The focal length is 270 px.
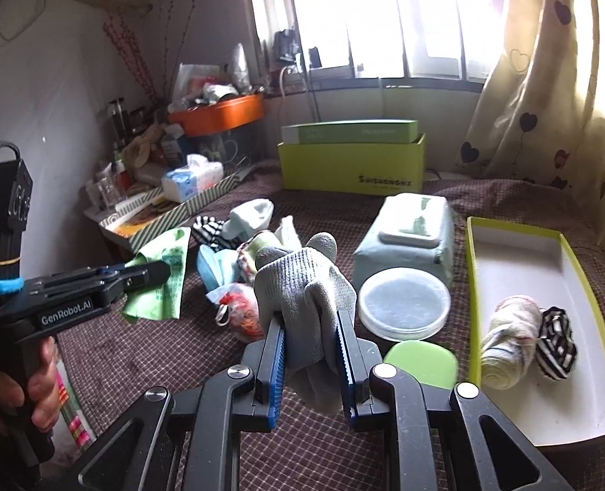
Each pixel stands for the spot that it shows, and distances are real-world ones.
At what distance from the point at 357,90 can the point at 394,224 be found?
503 millimetres

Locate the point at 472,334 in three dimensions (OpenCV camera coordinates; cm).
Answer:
(15.1, 7.9, 19.8)

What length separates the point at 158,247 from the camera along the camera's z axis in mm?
204

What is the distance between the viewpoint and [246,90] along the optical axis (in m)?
0.692

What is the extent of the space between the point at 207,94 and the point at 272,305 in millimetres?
735

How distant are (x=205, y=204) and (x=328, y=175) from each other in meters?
0.287

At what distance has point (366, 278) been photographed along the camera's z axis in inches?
9.89

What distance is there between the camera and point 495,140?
0.446 metres

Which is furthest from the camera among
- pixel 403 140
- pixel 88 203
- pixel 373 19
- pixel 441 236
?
pixel 88 203

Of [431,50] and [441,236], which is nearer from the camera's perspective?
[441,236]

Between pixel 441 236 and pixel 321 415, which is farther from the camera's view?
pixel 441 236

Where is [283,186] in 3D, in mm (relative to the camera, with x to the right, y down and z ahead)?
(-40, -125, 569)

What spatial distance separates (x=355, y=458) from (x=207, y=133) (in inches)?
30.69

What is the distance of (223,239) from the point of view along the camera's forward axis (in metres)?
0.391

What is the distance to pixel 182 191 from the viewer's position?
59.0 centimetres

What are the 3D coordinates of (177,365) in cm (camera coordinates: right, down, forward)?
(-12.8, 12.2, 23.6)

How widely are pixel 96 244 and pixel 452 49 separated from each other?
1.448 meters

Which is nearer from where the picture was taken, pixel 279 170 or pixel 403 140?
pixel 403 140

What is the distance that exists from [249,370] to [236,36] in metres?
0.912

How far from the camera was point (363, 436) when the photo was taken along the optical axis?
0.160 m

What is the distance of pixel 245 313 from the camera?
24.1cm

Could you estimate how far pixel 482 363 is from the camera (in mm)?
155

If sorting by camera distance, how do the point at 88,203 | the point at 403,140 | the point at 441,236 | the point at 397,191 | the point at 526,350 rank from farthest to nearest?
the point at 88,203 → the point at 397,191 → the point at 403,140 → the point at 441,236 → the point at 526,350
